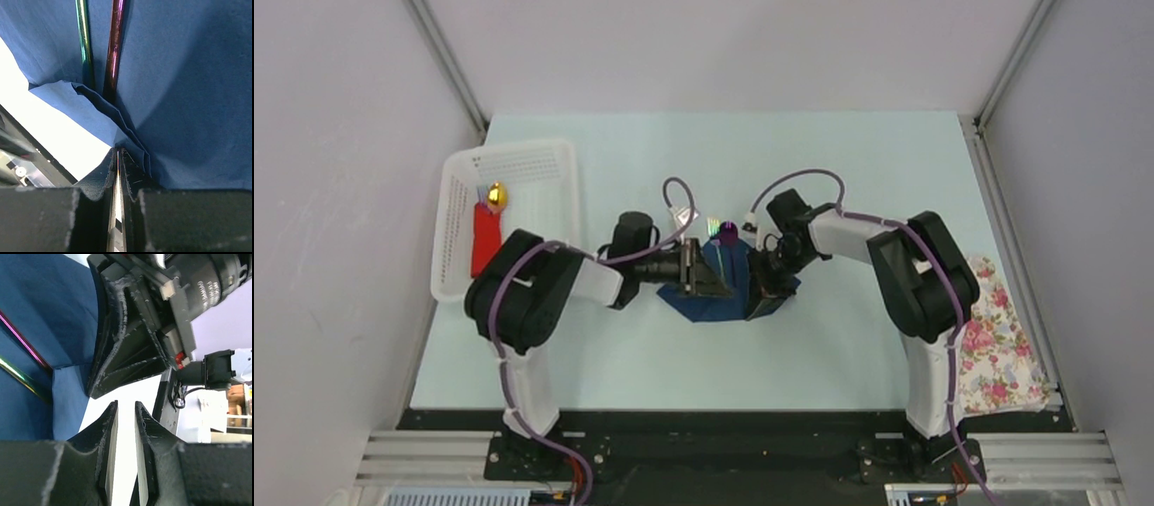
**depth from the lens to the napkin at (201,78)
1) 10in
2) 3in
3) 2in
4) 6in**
2)

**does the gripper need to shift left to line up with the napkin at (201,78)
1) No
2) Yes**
1)

